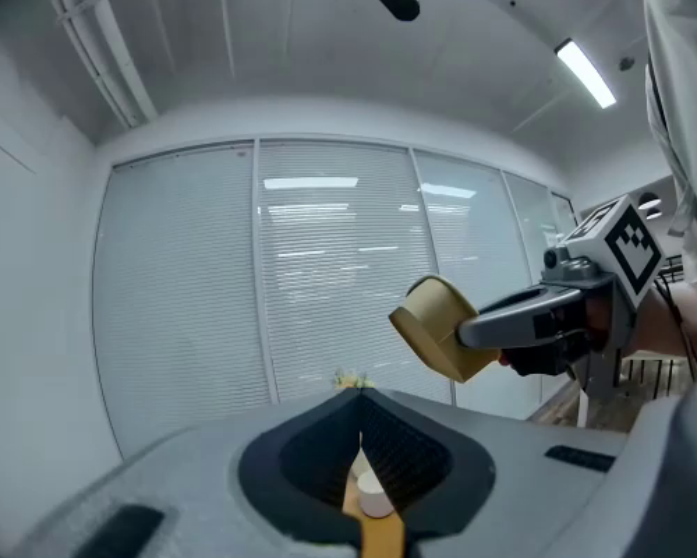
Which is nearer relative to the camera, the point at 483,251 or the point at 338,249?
the point at 338,249

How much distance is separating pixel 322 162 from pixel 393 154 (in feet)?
1.748

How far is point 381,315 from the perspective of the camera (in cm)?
115.7

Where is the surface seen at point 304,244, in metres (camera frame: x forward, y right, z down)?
(1.131, -0.240, -0.187)

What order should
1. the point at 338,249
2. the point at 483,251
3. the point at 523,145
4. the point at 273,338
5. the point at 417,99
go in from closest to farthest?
1. the point at 273,338
2. the point at 338,249
3. the point at 483,251
4. the point at 417,99
5. the point at 523,145

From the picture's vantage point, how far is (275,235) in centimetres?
110.5

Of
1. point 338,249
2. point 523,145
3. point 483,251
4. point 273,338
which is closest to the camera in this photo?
point 273,338

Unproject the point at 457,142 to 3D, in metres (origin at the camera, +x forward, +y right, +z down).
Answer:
(1.576, 0.969, -1.237)

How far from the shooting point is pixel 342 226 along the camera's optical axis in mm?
1196

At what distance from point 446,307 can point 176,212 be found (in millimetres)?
1405

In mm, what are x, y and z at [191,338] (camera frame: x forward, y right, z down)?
(914, -802, 295)

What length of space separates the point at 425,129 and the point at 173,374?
2.433 metres

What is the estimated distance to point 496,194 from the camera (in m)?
1.582

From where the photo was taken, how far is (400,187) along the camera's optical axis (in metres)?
1.336

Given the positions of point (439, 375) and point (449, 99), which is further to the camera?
point (449, 99)

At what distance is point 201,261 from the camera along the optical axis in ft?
3.256

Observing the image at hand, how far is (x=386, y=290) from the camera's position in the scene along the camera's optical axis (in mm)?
1190

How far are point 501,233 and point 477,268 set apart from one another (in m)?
0.478

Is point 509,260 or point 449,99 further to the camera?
point 449,99

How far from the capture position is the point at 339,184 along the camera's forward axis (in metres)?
1.239

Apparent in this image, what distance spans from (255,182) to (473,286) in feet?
5.113

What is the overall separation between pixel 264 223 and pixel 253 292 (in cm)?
37.7

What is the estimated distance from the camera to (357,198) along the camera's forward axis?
1.249 m
